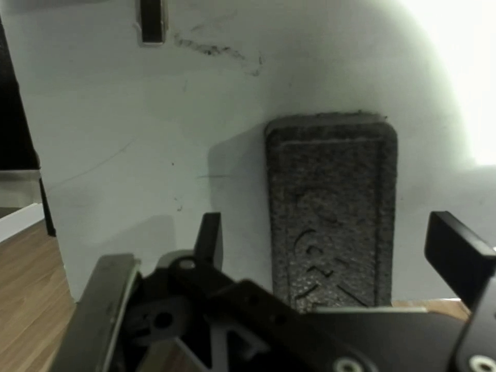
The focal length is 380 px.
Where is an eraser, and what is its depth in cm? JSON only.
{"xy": [331, 201], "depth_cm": 14.4}
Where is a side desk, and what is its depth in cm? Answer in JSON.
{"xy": [134, 119], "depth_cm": 17.9}
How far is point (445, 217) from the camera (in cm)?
14.9
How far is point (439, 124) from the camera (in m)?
0.166
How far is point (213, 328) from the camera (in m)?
0.095
